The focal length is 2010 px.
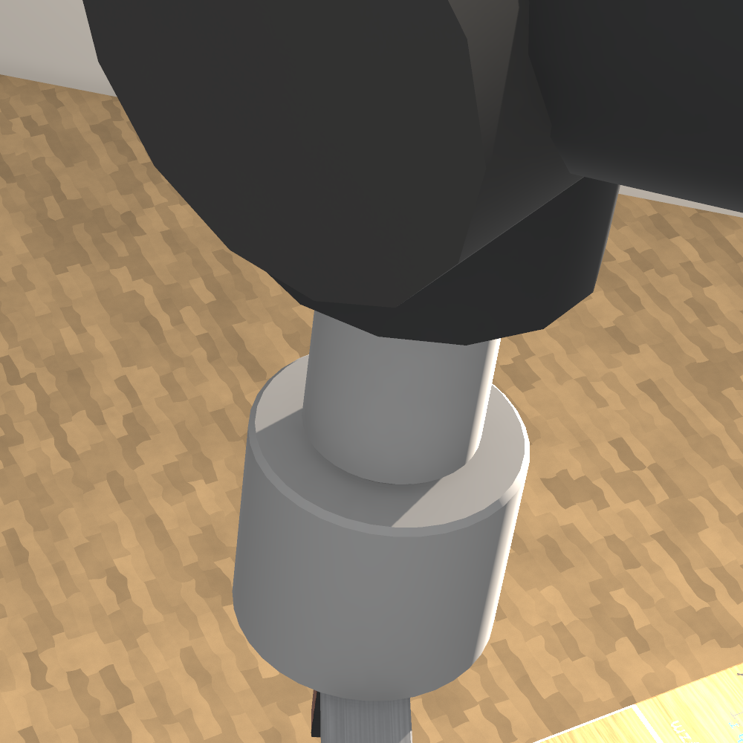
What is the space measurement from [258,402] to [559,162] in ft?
0.468

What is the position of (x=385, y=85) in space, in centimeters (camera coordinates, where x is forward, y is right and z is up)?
(33.9, 0.2, 4.8)

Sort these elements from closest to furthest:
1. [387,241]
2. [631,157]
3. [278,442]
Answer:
[631,157] → [387,241] → [278,442]

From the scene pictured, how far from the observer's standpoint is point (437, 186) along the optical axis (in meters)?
0.343

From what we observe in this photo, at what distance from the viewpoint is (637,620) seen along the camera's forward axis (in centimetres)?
220.2

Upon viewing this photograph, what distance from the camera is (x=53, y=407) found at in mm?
2469

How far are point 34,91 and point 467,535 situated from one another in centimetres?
264.0

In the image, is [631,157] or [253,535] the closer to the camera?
[631,157]

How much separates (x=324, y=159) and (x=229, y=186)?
3.2 centimetres

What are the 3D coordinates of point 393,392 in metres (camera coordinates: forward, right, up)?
(0.439, 0.005, -0.005)

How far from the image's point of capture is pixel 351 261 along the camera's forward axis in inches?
14.62

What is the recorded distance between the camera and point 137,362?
2.533m

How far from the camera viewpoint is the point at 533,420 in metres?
2.448

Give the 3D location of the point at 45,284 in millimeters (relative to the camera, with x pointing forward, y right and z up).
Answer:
(2653, -430, 115)

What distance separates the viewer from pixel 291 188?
1.224ft

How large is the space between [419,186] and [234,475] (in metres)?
2.043

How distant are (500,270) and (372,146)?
5.6 cm

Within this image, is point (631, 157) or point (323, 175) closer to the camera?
point (631, 157)

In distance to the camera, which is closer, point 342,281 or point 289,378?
point 342,281

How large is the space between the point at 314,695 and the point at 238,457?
1.833 metres

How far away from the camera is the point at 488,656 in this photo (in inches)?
85.17

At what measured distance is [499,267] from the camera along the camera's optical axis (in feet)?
1.296

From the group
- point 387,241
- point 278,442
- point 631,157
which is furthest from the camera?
point 278,442
